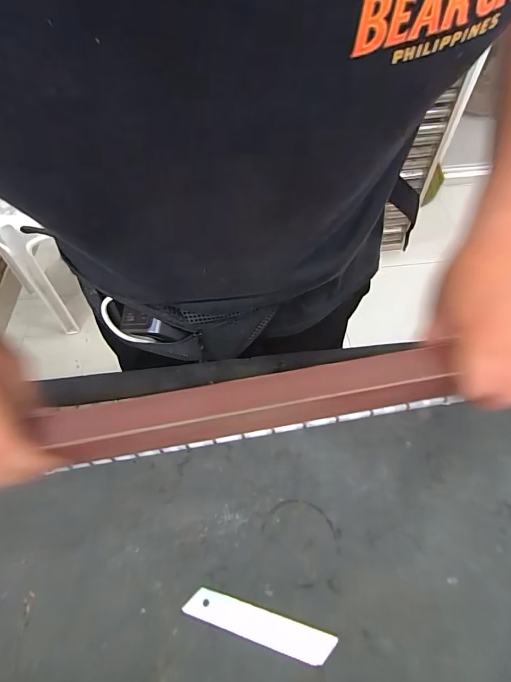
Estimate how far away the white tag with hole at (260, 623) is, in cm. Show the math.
Edges: (188, 600), (331, 653)
Actual span ≈ 10.8 cm
Span in the image = √((331 - 188)² + (653 - 600)²) = 153 px
Focal length ≈ 350 px
Depth = focal length · actual span / span in the image = 350 · 10.8 / 153 = 24.7 cm
